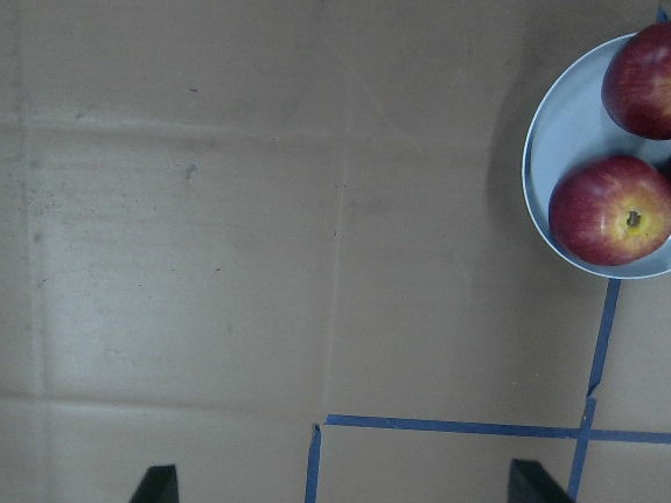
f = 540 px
Should you shift left or right to be lined up with the apple located at 609,207?

right

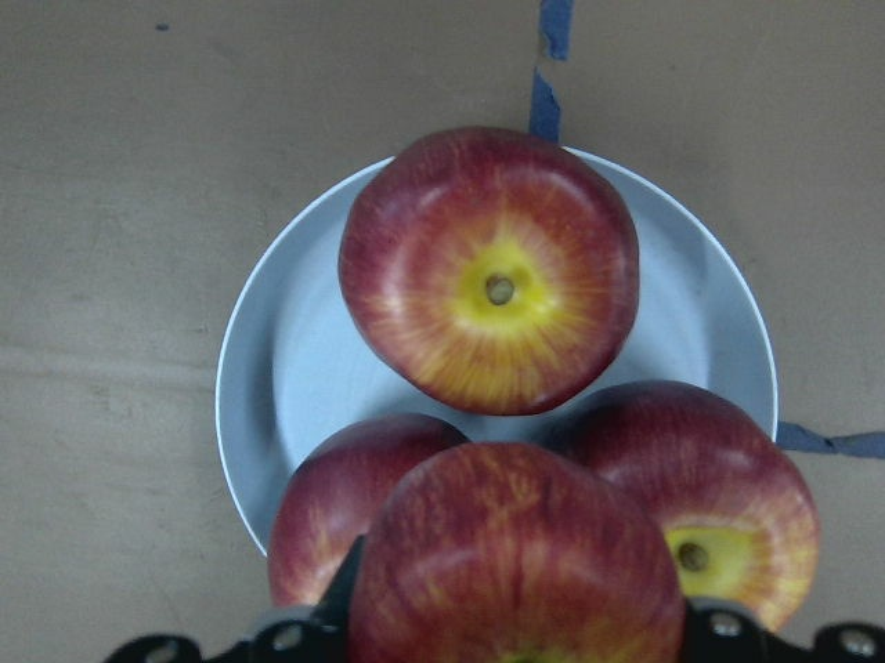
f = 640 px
Should you shift left or right to be lined up with the plate located at 299,373?

left

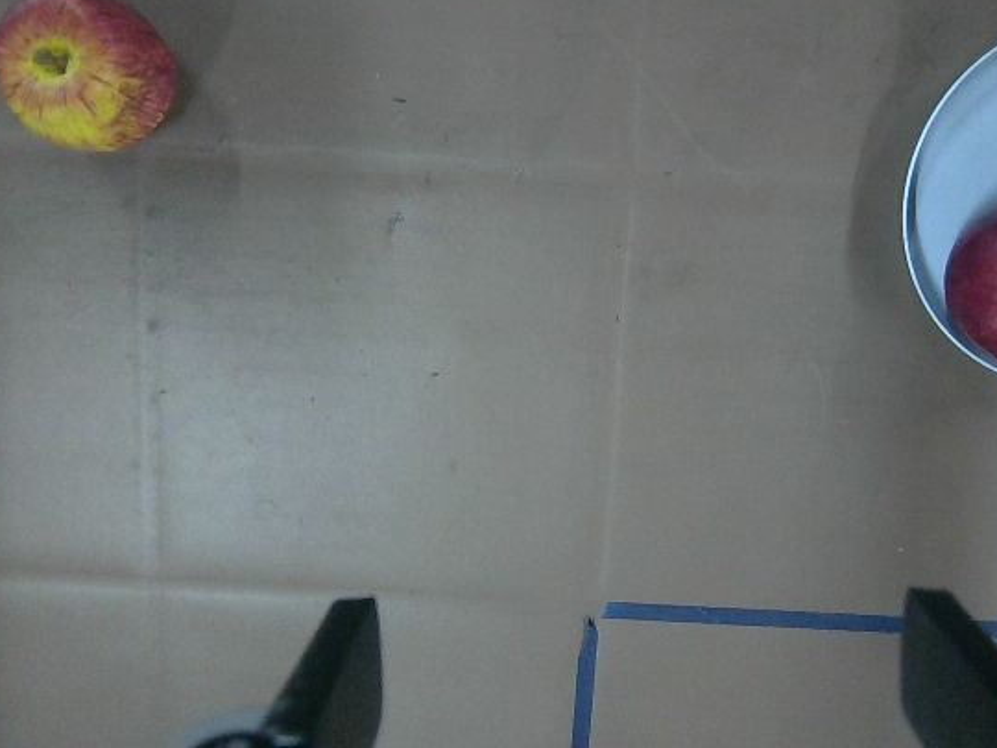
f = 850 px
Should you shift left or right to be lined up with the apple located at 85,72?

left

